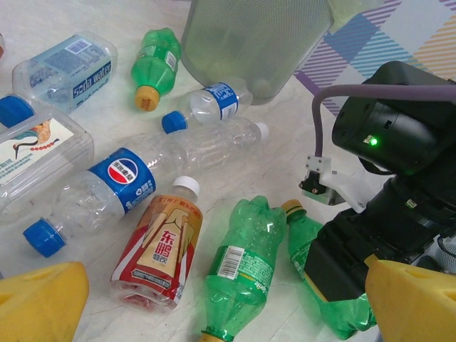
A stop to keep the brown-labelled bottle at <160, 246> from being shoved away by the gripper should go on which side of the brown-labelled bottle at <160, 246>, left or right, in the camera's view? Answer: Left.
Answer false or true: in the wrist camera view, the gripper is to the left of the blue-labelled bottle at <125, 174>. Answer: False.
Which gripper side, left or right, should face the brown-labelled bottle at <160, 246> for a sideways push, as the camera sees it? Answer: Left.
